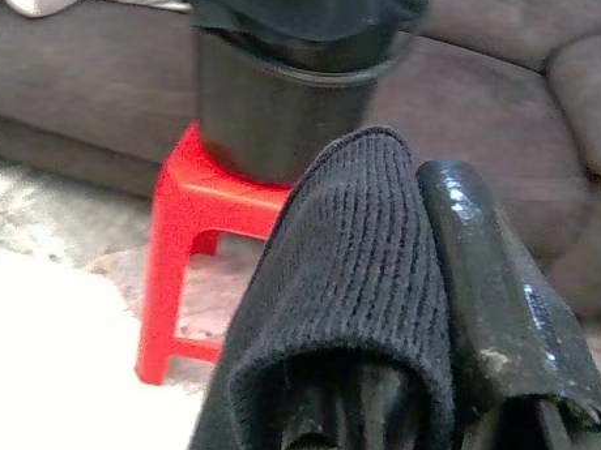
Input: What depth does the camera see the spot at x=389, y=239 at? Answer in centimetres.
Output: approximately 6 centimetres
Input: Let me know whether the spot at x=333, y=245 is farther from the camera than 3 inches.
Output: no
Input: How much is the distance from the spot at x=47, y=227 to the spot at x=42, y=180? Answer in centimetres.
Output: approximately 17 centimetres
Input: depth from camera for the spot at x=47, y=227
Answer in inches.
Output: approximately 47 inches
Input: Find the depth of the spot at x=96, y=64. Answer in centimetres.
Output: approximately 99 centimetres
